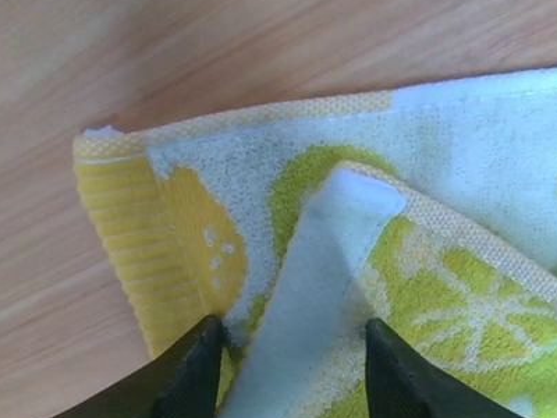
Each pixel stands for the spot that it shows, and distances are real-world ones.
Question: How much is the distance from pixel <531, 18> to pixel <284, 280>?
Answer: around 8.3 cm

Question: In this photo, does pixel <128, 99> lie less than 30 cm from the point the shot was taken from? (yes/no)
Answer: yes

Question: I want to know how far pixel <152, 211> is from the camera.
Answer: around 13.5 cm

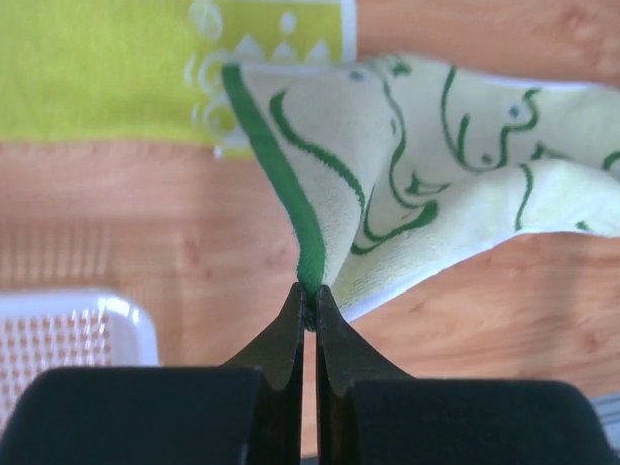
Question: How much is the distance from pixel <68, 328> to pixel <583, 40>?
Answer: around 63.7 cm

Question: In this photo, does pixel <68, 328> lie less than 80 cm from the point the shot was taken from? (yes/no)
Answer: yes

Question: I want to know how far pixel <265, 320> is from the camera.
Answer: around 43.3 cm

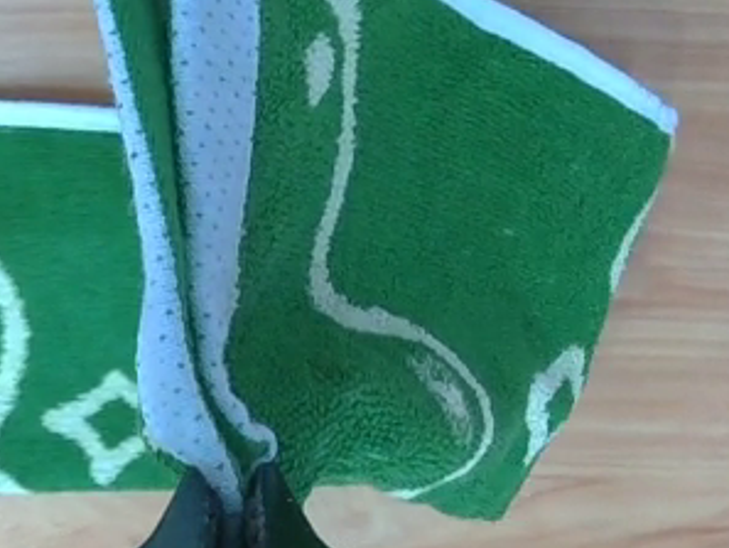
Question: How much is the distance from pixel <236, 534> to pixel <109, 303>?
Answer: around 15.6 cm

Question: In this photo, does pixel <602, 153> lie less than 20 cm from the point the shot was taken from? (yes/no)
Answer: no

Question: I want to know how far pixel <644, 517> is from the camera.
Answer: around 34.4 cm

